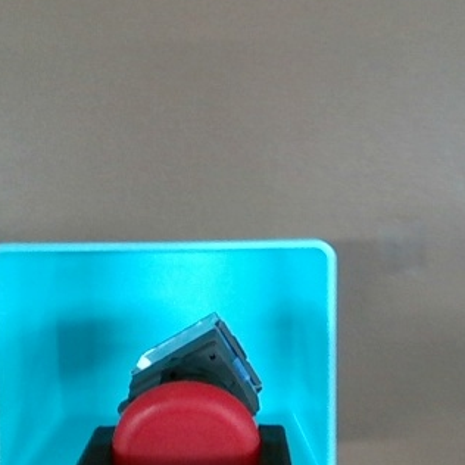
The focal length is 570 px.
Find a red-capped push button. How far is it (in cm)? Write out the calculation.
Location: (186, 442)
Opposite edges: (114, 456), (258, 456)
Apparent size = 258 - 114 = 144 px
Actual size ≈ 3.7 cm
Depth = focal length × actual size / apparent size = 570 × 3.7 / 144 = 14.6 cm
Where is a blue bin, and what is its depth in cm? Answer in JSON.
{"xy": [75, 311], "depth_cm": 30.5}
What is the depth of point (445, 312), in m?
0.310
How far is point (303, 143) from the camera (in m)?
0.302
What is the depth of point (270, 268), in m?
0.306
